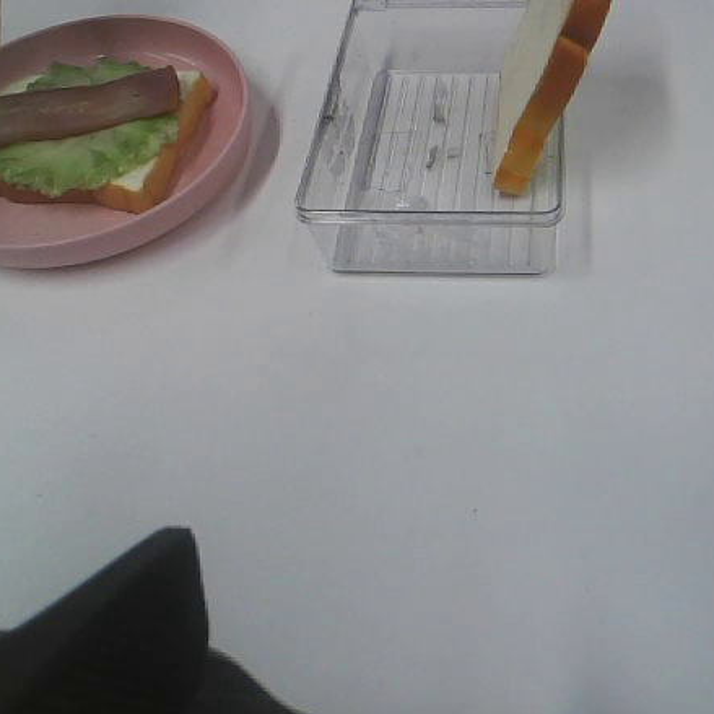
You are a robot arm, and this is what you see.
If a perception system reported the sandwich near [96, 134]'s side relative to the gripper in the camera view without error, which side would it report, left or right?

left

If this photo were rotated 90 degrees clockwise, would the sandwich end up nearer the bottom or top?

top

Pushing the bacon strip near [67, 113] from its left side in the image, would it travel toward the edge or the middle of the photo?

the middle

